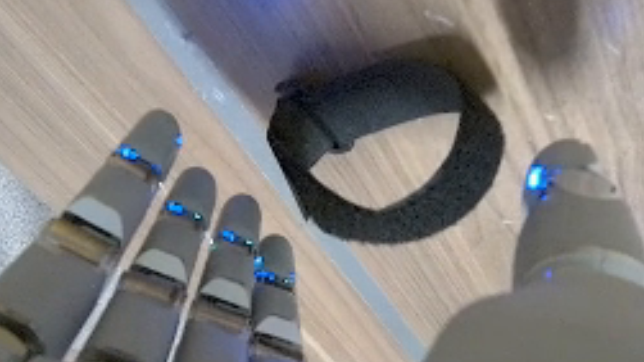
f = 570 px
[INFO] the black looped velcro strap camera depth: 17 cm.
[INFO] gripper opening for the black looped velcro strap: 6 cm.
